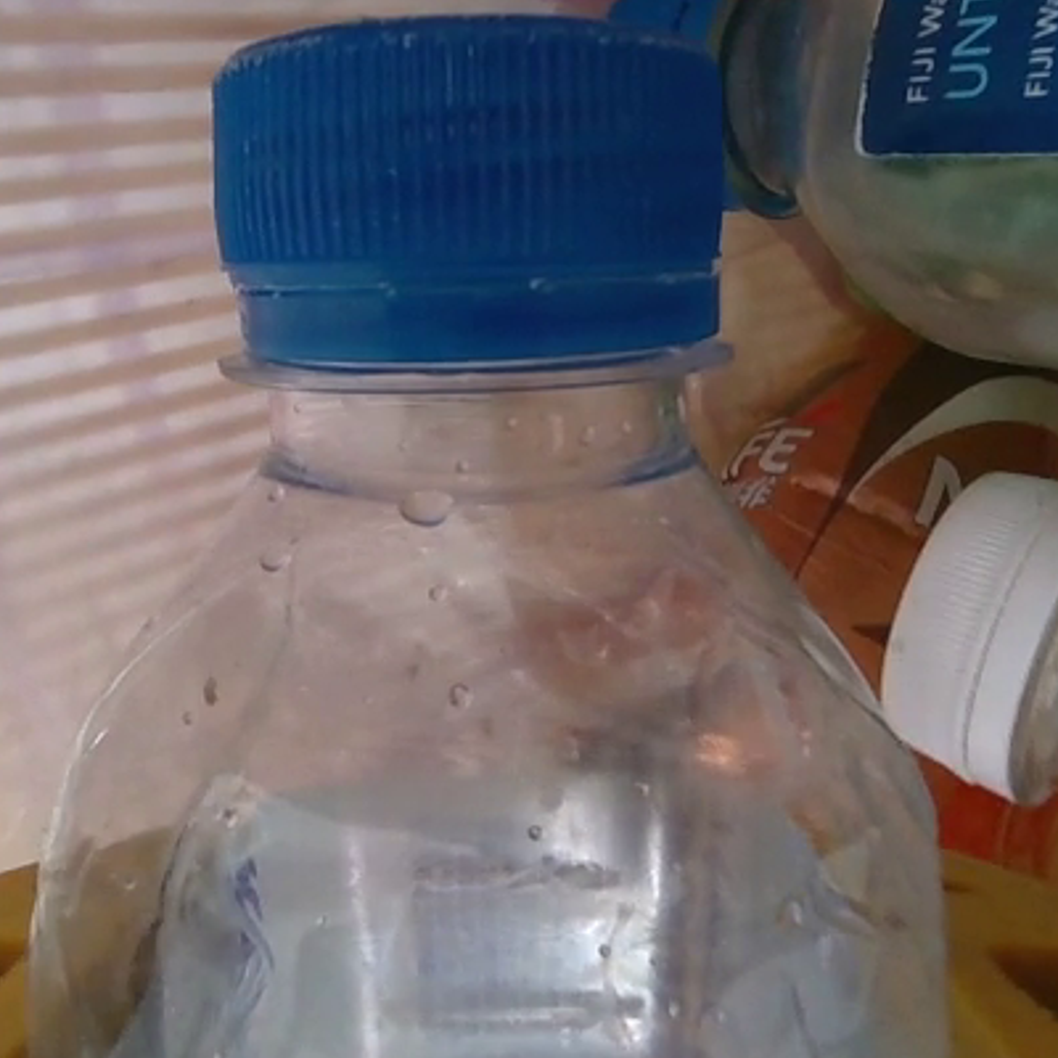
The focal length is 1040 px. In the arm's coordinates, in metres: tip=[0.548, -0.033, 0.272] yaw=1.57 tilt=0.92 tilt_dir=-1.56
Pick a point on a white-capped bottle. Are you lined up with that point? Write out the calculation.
White-capped bottle: at (1040, 644)
Going straight down, the gripper lands at: (902, 648)
Offset right in the image ≈ 0.014 m
Offset up in the image ≈ 0.006 m
Image right, in the arm's axes = (cos(yaw), sin(yaw)) = (cos(1.57), sin(1.57)) = (0.001, 1.000)
Image up, in the arm's axes = (-sin(yaw), cos(yaw)) = (-1.000, 0.001)
Move = offset right · image right + offset up · image up = 0.014 · (0.001, 1.000) + 0.006 · (-1.000, 0.001) = (-0.006, 0.014) m
New position = tip + move = (0.548, -0.033) + (-0.006, 0.014) = (0.542, -0.019) m
Length of the move = √((-0.006)² + 0.014²) = 0.015 m
Lined up (within 0.02 m)? 0.015 < 0.02, so yes
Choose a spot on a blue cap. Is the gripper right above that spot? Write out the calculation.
Blue cap: at (469, 194)
Going straight down, the gripper lands at: (902, 648)
Offset right in the image ≈ 0.007 m (as if seen from straight overhead; perspective puts the point's pixel left of the landing spot)
Offset up in the image ≈ 0.062 m
Image right, in the arm's axes = (cos(yaw), sin(yaw)) = (cos(1.57), sin(1.57)) = (0.001, 1.000)
Image up, in the arm's axes = (-sin(yaw), cos(yaw)) = (-1.000, 0.001)
Move = offset right · image right + offset up · image up = 0.007 · (0.001, 1.000) + 0.062 · (-1.000, 0.001) = (-0.062, 0.007) m
New position = tip + move = (0.548, -0.033) + (-0.062, 0.007) = (0.486, -0.026) m
Length of the move = √((-0.062)² + 0.007²) = 0.062 m
Lined up (within 0.02 m)? 0.062 ≥ 0.02, so no
